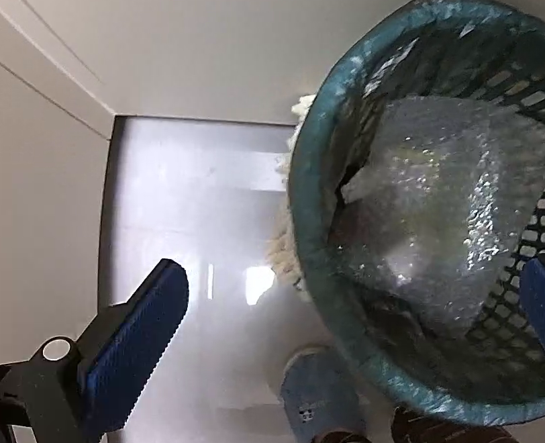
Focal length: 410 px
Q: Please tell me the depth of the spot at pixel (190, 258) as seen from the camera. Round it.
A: It's roughly 29 in from the lens.
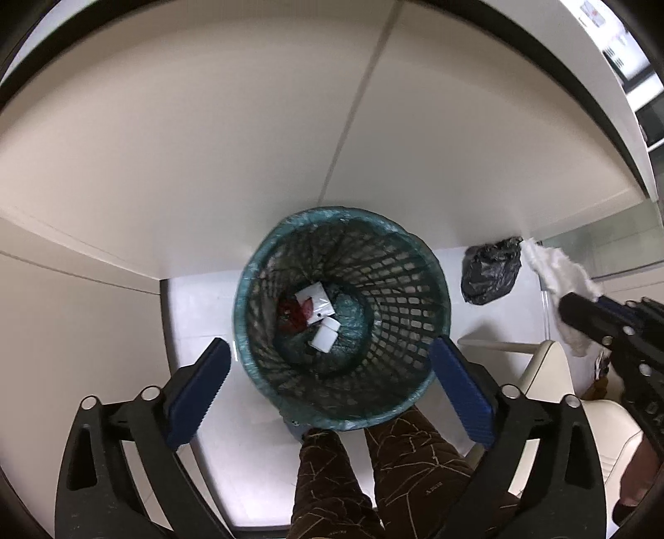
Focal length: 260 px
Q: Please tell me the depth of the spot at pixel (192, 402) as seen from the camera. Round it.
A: It's roughly 3 in from the lens.
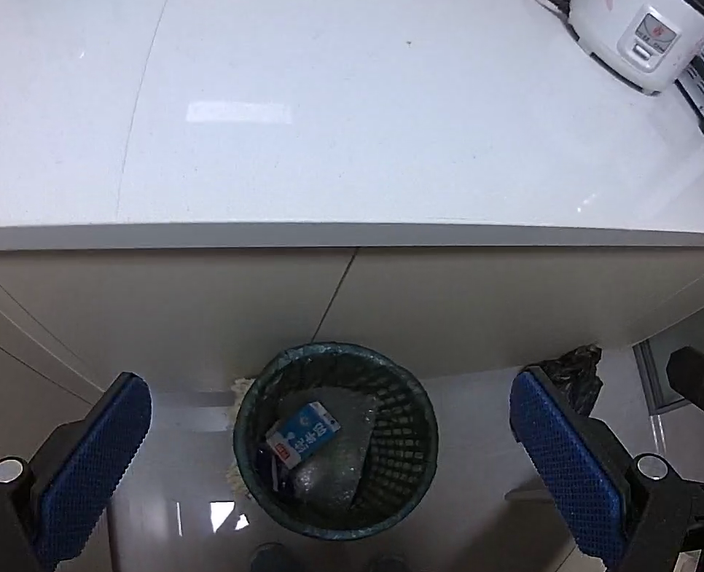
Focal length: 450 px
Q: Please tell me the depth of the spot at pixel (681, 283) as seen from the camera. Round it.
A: It's roughly 31 in from the lens.
